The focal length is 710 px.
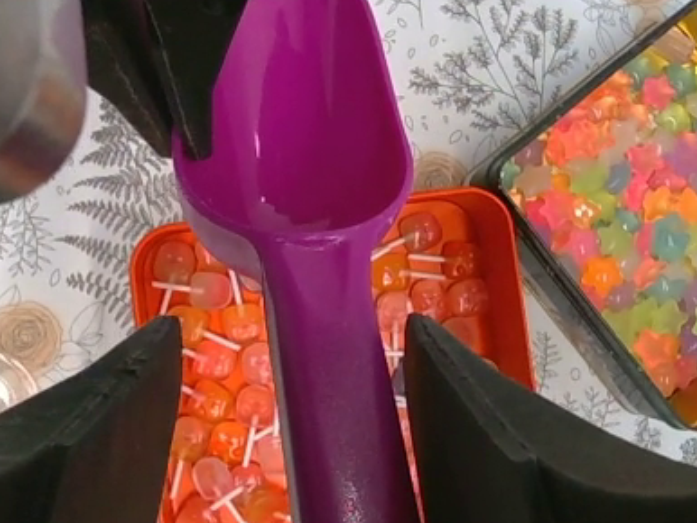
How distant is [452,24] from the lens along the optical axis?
40.6 centimetres

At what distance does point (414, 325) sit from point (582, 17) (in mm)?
343

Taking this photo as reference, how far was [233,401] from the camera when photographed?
0.372 metres

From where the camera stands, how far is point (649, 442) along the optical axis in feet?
1.359

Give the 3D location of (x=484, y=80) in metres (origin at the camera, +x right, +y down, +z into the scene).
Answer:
(0.077, -0.104, 0.407)

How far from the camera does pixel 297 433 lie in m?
0.117

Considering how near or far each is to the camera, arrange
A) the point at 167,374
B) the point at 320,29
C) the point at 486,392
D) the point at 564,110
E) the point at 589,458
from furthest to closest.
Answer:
the point at 564,110 > the point at 320,29 > the point at 167,374 > the point at 486,392 > the point at 589,458

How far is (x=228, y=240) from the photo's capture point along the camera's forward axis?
0.523ft

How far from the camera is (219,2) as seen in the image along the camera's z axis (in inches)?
4.69

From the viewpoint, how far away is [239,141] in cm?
19.7

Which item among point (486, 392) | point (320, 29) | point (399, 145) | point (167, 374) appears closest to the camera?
point (486, 392)

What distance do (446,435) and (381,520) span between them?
0.70 inches

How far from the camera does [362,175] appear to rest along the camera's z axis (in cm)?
18.6

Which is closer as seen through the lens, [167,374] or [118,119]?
[167,374]

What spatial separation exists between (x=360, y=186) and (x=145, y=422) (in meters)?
0.094

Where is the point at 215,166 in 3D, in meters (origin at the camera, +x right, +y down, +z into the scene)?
(-0.036, -0.026, 0.190)

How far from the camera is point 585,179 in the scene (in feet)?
1.316

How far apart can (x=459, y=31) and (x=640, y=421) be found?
0.244m

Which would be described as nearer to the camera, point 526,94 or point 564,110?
point 564,110

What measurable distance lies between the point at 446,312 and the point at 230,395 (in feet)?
0.409

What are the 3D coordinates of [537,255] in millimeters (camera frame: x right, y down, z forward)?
(93, -3, 358)

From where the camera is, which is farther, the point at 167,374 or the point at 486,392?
the point at 167,374

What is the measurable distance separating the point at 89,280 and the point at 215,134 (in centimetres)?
20.9
